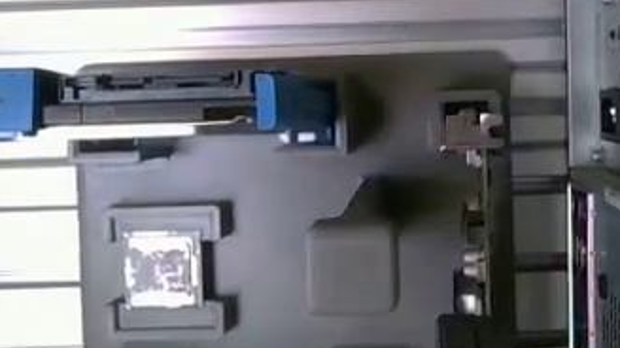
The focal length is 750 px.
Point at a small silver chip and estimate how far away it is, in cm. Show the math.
Location: (161, 256)
Opposite edges: (123, 269), (201, 269)
Size in the image = 201 - 123 = 78 px
Real size ~ 3.7 cm
Depth = focal length * real size / size in the image = 750 * 3.7 / 78 = 35.6 cm
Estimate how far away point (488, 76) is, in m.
0.373
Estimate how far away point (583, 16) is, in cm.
36.7
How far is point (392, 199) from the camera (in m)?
0.370
